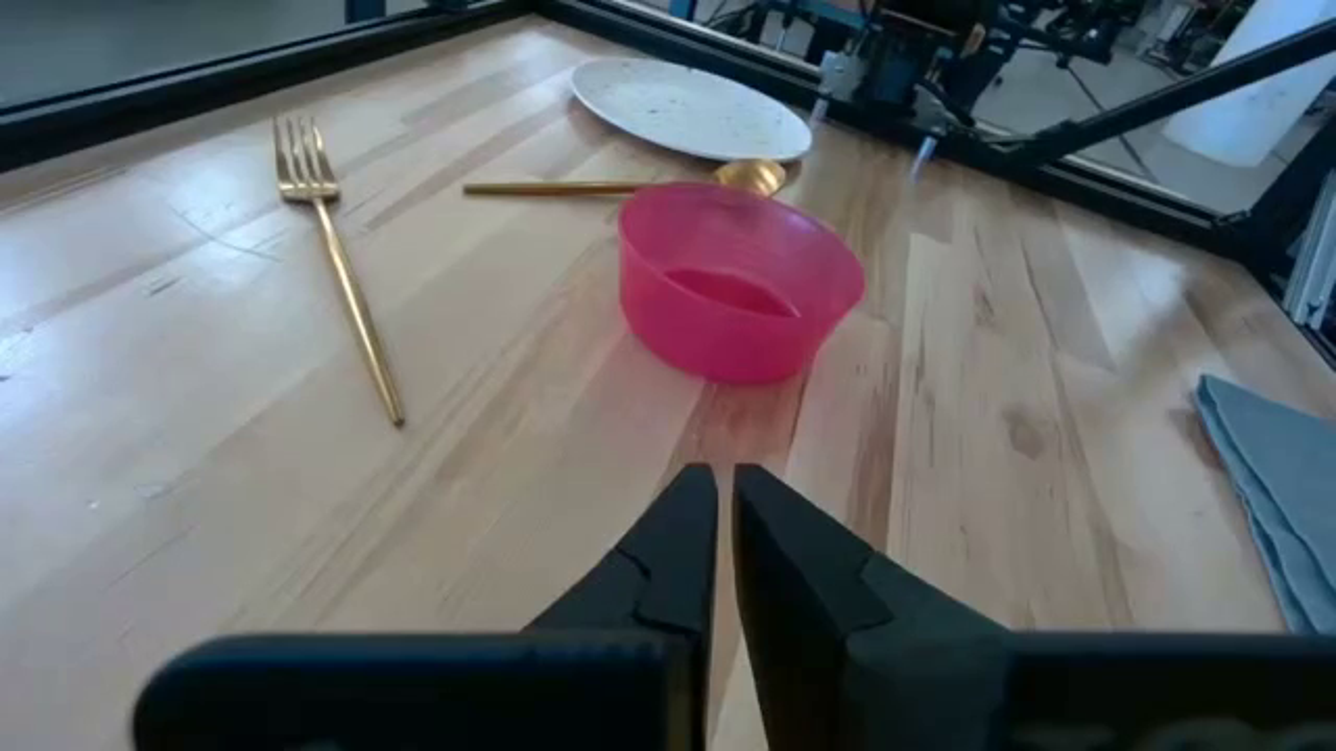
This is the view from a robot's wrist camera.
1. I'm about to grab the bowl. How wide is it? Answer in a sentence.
It measures about 4.6 in.
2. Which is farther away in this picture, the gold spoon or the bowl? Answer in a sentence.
I think the gold spoon.
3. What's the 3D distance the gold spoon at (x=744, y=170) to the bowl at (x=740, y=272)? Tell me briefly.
Approximately 4.9 in.
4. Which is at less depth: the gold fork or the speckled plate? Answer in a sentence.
I'd say the gold fork.
